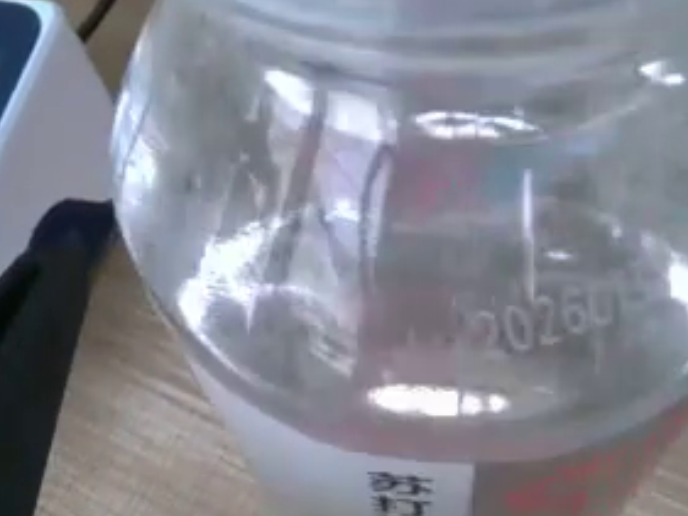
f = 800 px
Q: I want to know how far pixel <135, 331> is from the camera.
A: About 22.2 centimetres.
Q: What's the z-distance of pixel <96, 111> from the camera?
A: About 22.9 centimetres.
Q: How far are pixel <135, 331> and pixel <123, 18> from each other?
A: About 12.7 centimetres.
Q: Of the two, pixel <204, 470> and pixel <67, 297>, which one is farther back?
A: Pixel <204, 470>.
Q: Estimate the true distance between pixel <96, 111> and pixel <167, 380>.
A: About 8.0 centimetres.
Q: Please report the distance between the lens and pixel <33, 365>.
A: About 9.4 centimetres.
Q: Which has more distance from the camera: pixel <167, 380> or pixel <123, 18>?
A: Pixel <123, 18>.
